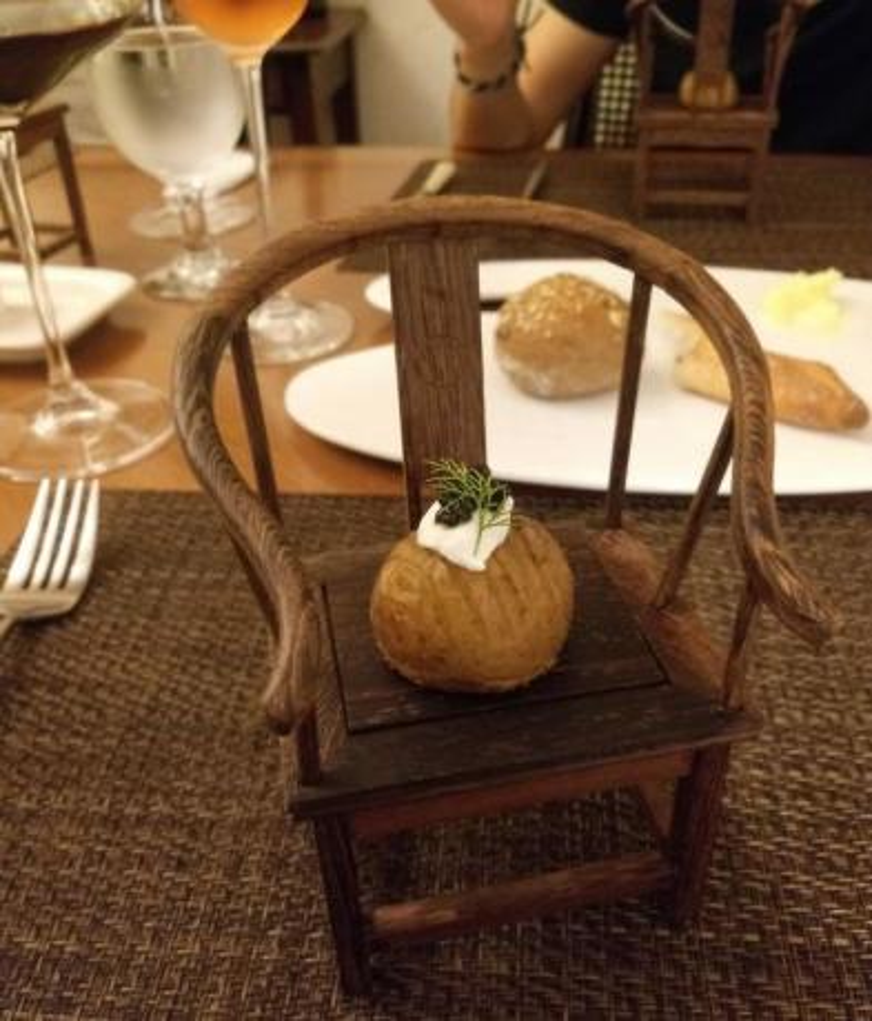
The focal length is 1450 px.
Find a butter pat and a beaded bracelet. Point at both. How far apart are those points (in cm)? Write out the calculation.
Butter pat: at (806, 302), depth ~ 70.0 cm
Beaded bracelet: at (500, 78), depth ~ 99.9 cm
Gap in the image plane ~ 23.9 cm
Depth gap = 99.9 - 70.0 = 29.9 cm
Total distance = sqrt(gap in the image plane**2 + depth gap**2) = sqrt(23.9**2 + 29.9**2) = 38.3 cm
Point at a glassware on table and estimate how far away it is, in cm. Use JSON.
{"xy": [174, 134], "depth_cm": 72.7}
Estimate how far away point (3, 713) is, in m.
0.52
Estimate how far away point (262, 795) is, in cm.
49.5
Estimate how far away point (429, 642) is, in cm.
44.4
